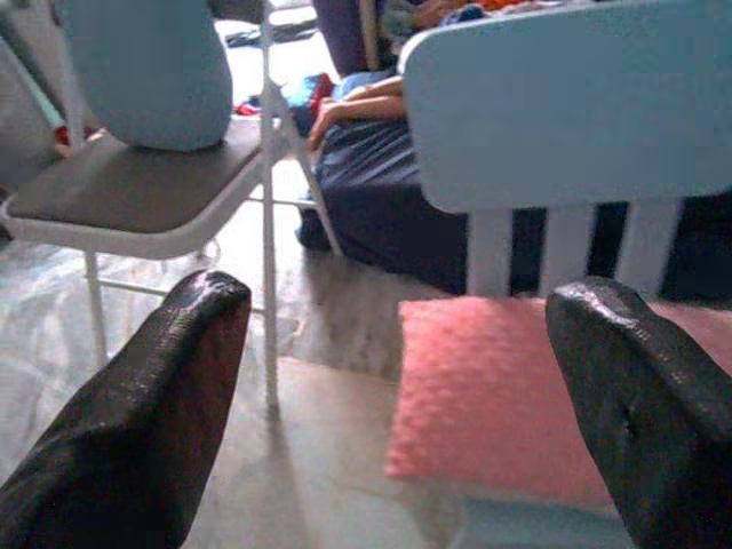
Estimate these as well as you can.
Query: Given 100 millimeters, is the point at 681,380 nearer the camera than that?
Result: yes
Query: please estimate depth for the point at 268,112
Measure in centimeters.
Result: about 72.0 centimeters
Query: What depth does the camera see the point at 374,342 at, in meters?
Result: about 0.938 meters
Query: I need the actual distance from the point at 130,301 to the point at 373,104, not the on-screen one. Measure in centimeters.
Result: about 74.0 centimeters
